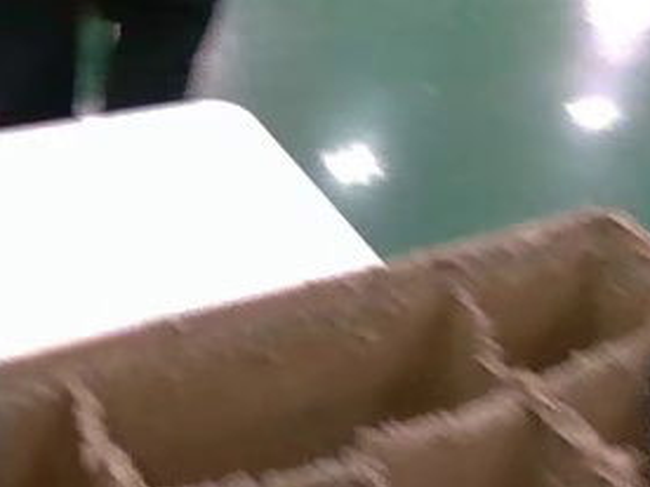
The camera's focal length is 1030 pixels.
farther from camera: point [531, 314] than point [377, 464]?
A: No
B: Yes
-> B
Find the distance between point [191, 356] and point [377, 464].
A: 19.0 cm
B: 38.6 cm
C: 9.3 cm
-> C
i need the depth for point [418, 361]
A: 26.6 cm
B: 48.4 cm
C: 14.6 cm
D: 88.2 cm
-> B
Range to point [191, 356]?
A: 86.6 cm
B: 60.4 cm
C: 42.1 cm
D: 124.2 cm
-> C
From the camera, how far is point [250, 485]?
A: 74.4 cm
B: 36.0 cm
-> B
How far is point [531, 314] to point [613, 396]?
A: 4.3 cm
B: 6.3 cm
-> B
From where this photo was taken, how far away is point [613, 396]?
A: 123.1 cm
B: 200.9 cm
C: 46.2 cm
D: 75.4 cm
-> C
